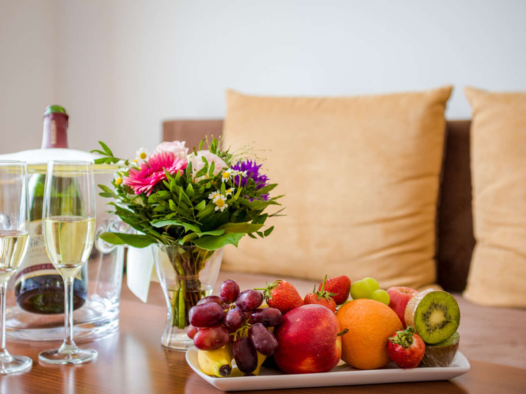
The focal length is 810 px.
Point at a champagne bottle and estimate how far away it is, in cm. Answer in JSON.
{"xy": [37, 260], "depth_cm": 111.0}
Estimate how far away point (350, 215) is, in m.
1.72
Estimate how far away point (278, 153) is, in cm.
179.8
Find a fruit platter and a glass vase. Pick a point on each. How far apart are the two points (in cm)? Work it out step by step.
Fruit platter: at (323, 336), depth: about 89.9 cm
Glass vase: at (183, 286), depth: about 104.0 cm
Difference in the image plane: about 17.4 cm
Depth difference = 104.0 - 89.9 = 14.1 cm
Total distance = sqrt(difference in the image plane^2 + depth difference^2) = sqrt(17.4^2 + 14.1^2) = 22.4 cm
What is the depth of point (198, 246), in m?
1.00
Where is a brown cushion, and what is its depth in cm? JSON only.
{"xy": [345, 184], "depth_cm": 172.3}
